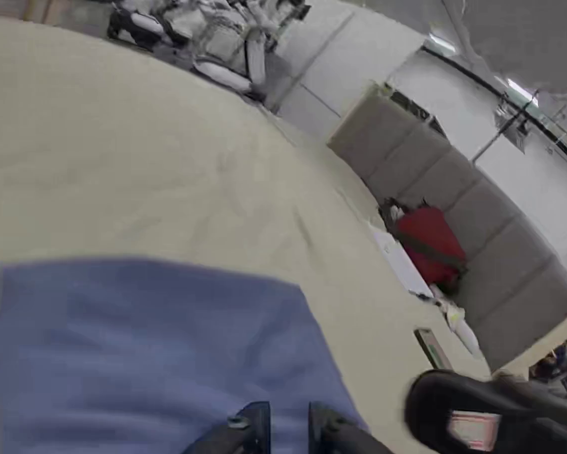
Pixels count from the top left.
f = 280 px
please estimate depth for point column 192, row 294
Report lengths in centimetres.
~20.6 cm
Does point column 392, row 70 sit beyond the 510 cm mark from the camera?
Nope
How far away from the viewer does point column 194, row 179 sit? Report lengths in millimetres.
~339 mm
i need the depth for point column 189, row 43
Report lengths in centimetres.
~380.3 cm
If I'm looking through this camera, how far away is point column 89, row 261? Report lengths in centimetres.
~16.7 cm
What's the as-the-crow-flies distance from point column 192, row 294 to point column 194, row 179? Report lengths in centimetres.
~17.7 cm
